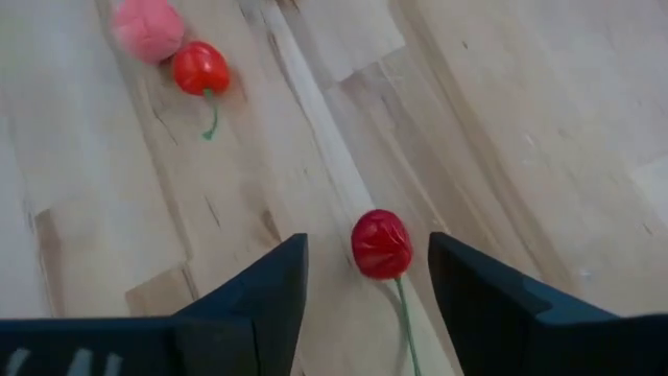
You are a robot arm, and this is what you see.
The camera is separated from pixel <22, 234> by 19 cm.
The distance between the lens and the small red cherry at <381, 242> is 13 cm.
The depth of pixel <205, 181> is 16 cm.
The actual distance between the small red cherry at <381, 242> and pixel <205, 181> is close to 9 cm.
